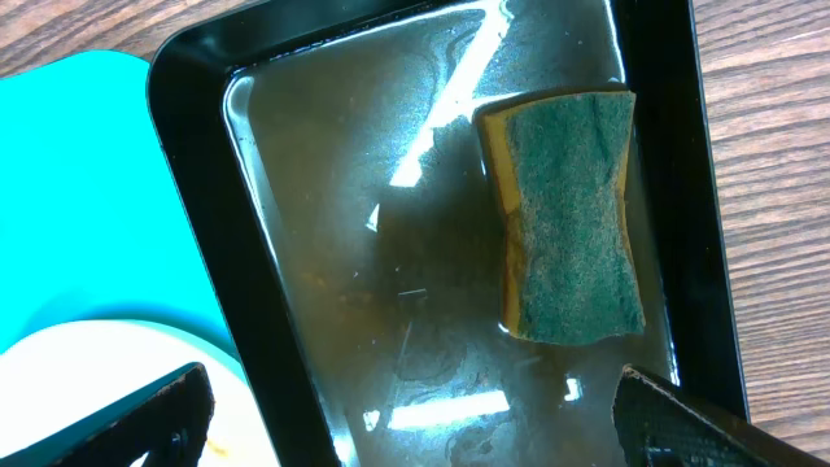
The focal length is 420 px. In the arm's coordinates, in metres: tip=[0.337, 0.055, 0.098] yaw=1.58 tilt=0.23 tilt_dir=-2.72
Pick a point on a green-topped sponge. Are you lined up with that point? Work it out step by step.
Green-topped sponge: at (554, 138)
Where the gripper would land: (433, 260)
Gap right in the image ≈ 0.045 m
Gap up in the image ≈ 0.056 m
Image right, in the arm's axes = (cos(yaw), sin(yaw)) = (cos(1.58), sin(1.58)) = (-0.009, 1.000)
Image up, in the arm's axes = (-sin(yaw), cos(yaw)) = (-1.000, -0.009)
Move = gap right · image right + gap up · image up = 0.045 · (-0.009, 1.000) + 0.056 · (-1.000, -0.009) = (-0.056, 0.044) m
New position = tip + move = (0.337, 0.055) + (-0.056, 0.044) = (0.281, 0.099) m
Distance to move = √((-0.056)² + 0.044²) = 0.071 m
Lined up (within 0.02 m)? 0.071 ≥ 0.02, so no
